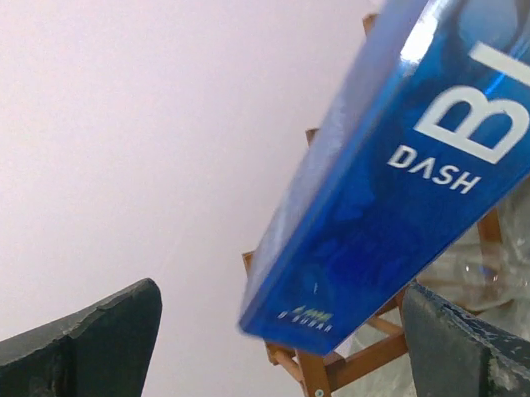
1. How far laterally do the gripper fingers have to travel to be aligned with the blue bottle?
right: 5.5 centimetres
2. So how far away from us is the blue bottle in this picture?
11.4 centimetres
